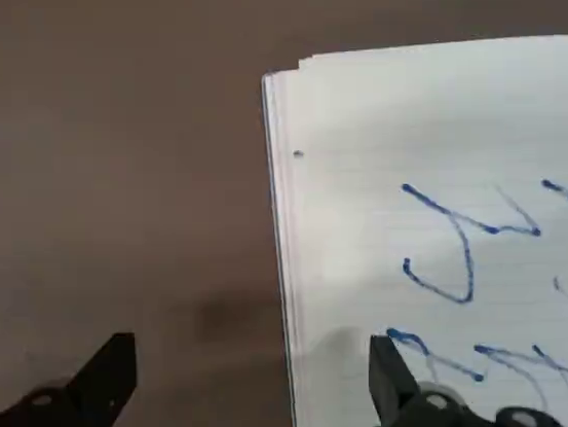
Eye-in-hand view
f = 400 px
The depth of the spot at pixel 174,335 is 17.4cm.
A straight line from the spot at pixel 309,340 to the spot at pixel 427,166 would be 8.7cm long.
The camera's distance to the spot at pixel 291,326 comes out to 17.1cm.
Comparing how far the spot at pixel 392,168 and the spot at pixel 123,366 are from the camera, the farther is the spot at pixel 392,168.
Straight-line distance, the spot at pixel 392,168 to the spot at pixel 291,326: 7.8cm.
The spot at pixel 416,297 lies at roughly 16.5cm from the camera.
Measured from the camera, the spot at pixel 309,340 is 17.0cm away.
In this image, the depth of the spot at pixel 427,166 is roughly 15.9cm.
